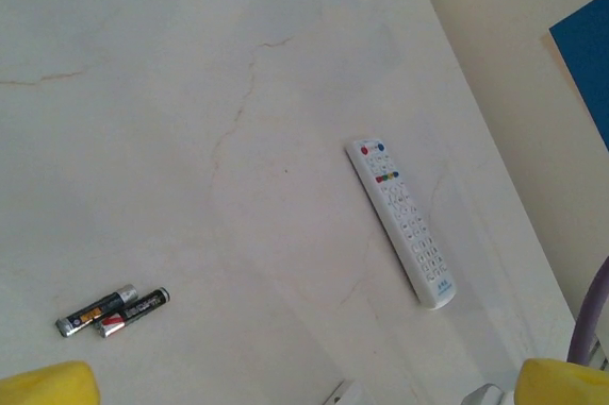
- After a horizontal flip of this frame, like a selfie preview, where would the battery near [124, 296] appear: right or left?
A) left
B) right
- B
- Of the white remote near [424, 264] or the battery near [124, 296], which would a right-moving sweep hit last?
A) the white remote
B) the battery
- A
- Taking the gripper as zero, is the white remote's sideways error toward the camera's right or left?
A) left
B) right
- B
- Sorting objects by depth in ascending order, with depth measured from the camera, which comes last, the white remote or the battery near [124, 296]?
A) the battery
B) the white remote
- B
